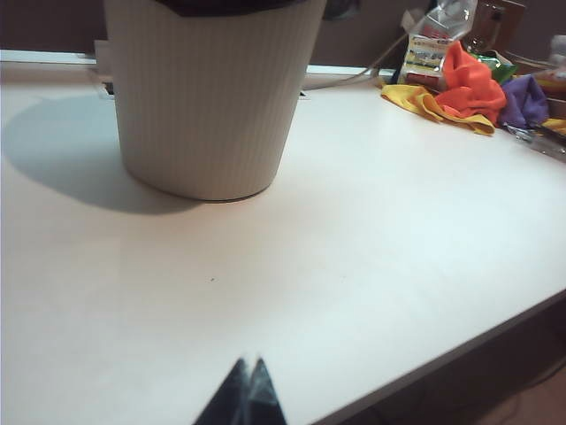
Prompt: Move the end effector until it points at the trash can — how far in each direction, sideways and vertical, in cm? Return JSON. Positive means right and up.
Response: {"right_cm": -6.5, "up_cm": 1.8}

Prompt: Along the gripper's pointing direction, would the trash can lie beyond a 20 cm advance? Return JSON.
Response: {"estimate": true}

